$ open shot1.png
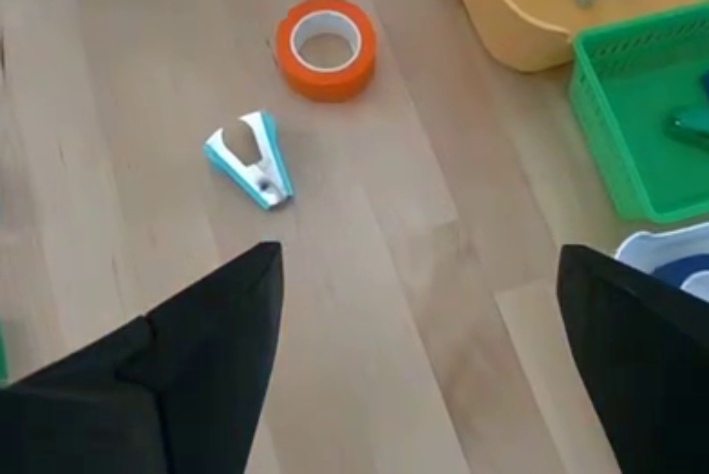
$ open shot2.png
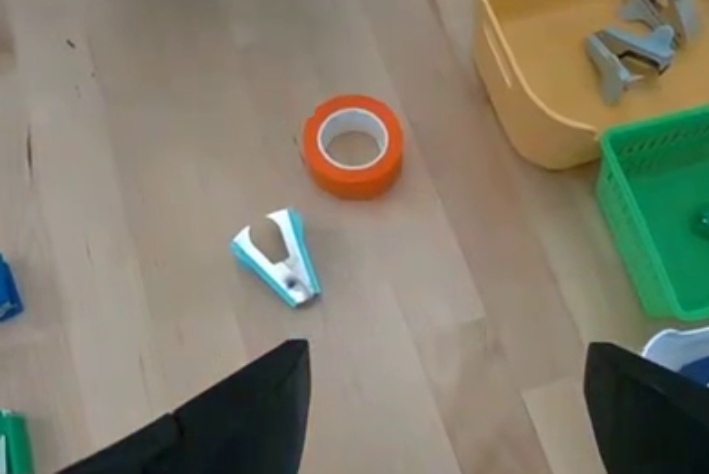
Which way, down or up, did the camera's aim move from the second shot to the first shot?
down
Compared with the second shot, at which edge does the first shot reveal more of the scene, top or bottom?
bottom
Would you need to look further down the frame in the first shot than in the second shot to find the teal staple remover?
no
